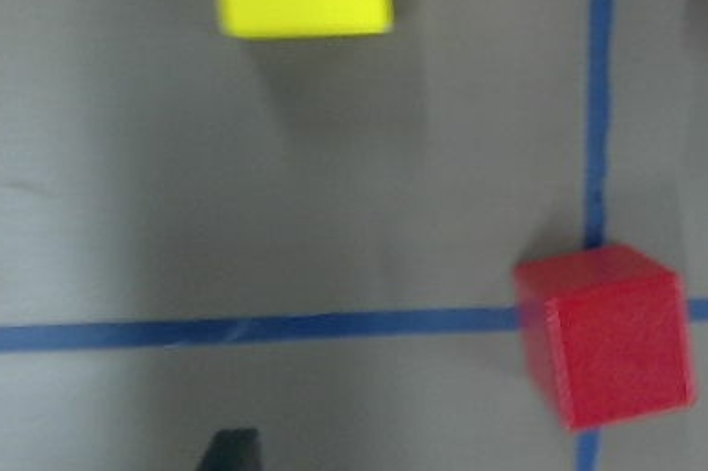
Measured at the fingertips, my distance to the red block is 13cm.
